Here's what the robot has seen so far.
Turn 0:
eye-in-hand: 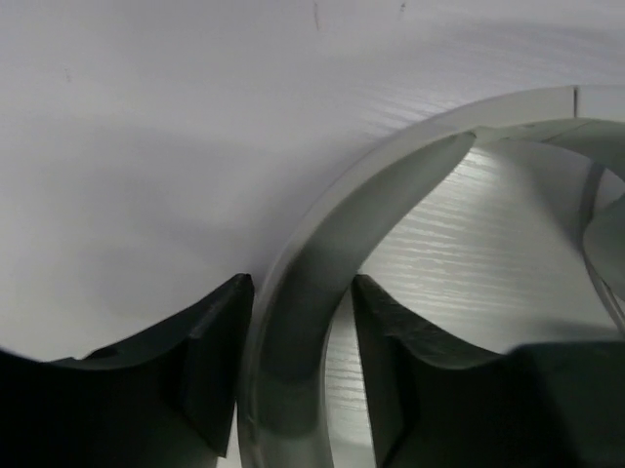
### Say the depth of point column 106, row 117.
approximately 5.5 inches

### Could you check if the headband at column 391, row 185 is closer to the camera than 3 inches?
no

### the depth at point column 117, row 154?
approximately 5.6 inches

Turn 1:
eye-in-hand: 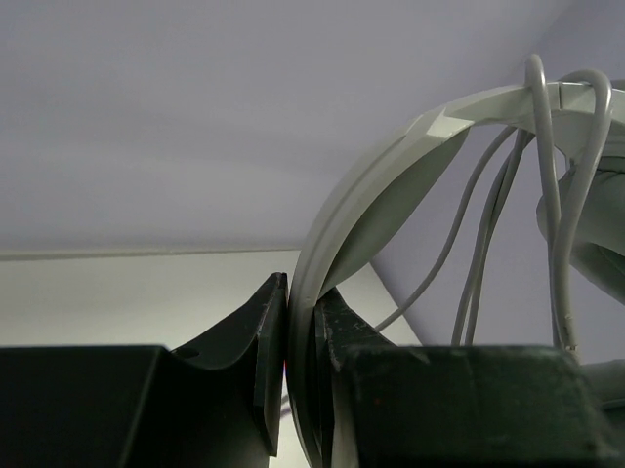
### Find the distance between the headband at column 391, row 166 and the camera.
approximately 4.4 inches

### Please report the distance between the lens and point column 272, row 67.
approximately 21.8 inches

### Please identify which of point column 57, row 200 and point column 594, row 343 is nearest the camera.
point column 57, row 200

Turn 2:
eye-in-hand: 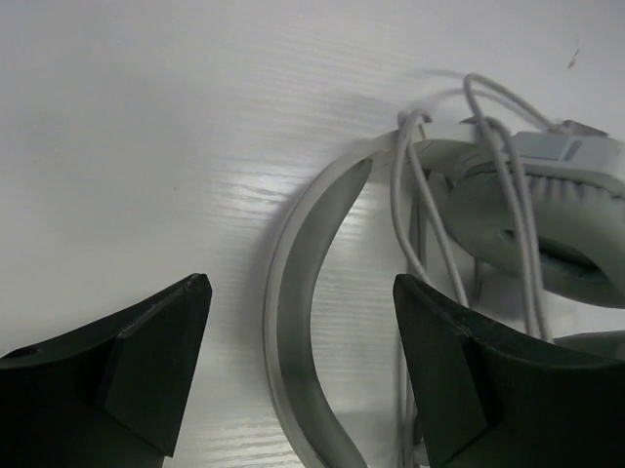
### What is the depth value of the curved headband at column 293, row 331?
approximately 7.4 inches

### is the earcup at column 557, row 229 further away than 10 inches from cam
no

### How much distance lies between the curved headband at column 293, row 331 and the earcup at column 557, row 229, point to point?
approximately 4.9 inches

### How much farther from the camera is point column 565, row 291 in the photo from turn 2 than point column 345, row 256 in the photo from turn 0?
2.2 inches

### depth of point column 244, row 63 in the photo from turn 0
approximately 5.4 inches

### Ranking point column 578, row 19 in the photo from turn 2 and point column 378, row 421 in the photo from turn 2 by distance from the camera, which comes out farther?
point column 578, row 19 in the photo from turn 2

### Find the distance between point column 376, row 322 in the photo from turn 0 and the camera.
approximately 3.8 inches

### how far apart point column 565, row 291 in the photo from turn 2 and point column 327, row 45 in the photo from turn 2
approximately 7.1 inches

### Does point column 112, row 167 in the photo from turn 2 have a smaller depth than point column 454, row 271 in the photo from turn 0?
no

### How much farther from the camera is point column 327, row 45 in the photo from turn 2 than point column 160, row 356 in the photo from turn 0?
5.7 inches

